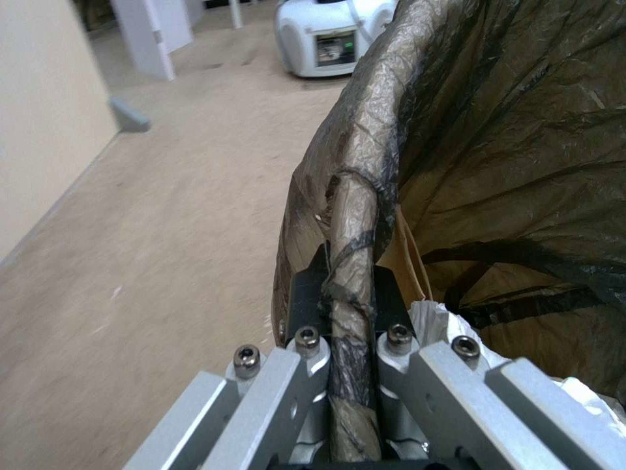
1. I want to know how far the surface at (357,19) is from the surface at (340,56). A rough figure will do.
0.1 meters
2. What's the distance to the surface at (357,19) from the camera position? A rough figure will do.
1.2 meters
3. What's the range from the camera to the surface at (336,42)? A rough figure will do.
1.2 meters
4. what is distance of the surface at (346,48) to the camera
A rough figure will do.
1.3 meters
5. Let me know whether the surface at (340,56) is farther from the camera than 0.68 meters.
Yes
6. Would you say the surface at (328,42) lies more than 0.6 meters from where the camera is?
Yes
